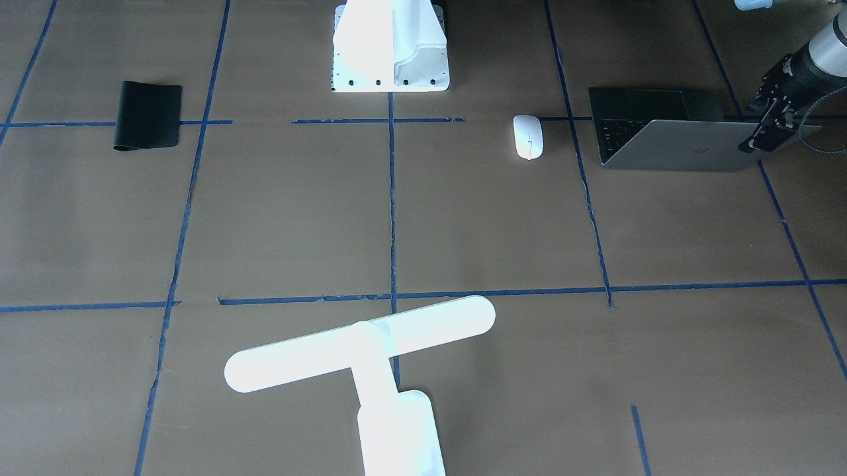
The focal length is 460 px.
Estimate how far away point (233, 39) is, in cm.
107.3
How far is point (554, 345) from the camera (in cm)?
81.0
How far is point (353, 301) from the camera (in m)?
0.828
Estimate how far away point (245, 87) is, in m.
1.015
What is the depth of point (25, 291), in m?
0.811
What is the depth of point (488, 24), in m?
1.128
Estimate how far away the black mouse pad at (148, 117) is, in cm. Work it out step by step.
Actual span ~ 13.2 cm
Endpoints: (116, 115), (180, 119)
Span in pixels = sqrt((180 - 116)**2 + (119 - 115)**2) = 64 px
Distance from the camera = focal length * actual span / span in pixels = 460 * 13.2 / 64 = 94.9 cm
